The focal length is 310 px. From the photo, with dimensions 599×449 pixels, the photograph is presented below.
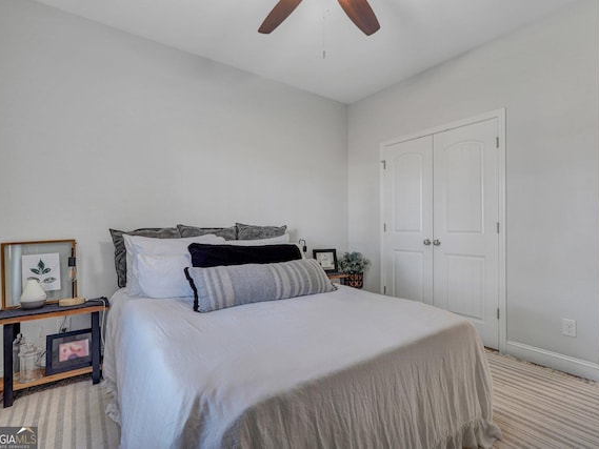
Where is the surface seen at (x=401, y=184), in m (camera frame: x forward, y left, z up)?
(3.48, -1.15, 0.45)

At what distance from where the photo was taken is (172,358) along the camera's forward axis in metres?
1.16

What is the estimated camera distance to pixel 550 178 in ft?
7.68

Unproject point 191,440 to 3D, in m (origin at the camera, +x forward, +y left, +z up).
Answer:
(0.87, 0.30, -0.60)

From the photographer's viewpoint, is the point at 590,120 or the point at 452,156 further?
the point at 452,156

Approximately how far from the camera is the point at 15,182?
2196 mm

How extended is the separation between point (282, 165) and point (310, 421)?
9.37ft

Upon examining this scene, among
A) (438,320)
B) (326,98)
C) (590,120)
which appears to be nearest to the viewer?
(438,320)

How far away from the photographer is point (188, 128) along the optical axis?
9.45 feet

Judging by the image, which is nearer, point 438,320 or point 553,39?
point 438,320

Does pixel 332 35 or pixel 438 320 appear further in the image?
pixel 332 35

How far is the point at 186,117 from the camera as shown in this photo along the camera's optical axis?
9.42 feet

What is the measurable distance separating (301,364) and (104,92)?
2586mm

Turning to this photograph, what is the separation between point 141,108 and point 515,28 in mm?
3155

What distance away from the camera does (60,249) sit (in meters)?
2.31

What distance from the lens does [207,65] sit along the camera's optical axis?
118 inches

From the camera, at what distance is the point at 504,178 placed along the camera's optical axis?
260cm

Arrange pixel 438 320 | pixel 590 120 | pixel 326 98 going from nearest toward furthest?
pixel 438 320
pixel 590 120
pixel 326 98

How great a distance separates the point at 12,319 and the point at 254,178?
213 centimetres

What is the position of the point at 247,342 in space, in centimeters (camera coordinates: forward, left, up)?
(129, 21, -48)

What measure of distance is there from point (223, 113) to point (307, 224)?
59.7 inches

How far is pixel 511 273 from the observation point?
101 inches

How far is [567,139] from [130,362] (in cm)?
315
